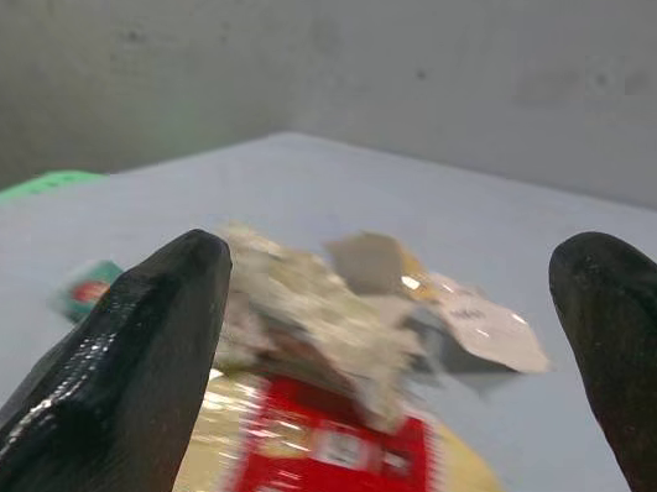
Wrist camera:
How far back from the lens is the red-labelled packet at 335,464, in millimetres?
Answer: It's about 207 millimetres away.
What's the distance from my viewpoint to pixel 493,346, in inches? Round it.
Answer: 12 inches or so.
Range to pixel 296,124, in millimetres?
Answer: Somewhere near 890 millimetres.
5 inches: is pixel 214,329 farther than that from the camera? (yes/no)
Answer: No
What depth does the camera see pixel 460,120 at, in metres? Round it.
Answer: 0.83 metres, roughly.
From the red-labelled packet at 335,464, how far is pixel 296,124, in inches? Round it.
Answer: About 30 inches.
